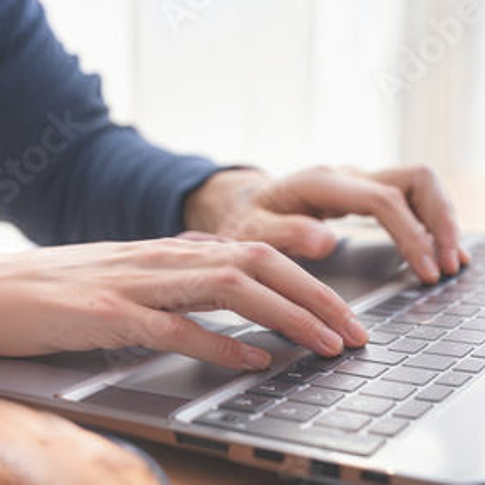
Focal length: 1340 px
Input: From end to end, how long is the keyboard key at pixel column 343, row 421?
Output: 0.022 metres
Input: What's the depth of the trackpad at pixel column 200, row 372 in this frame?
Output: 0.576 metres
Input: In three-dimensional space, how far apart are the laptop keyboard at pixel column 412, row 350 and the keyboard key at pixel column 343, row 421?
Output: 0.103 metres
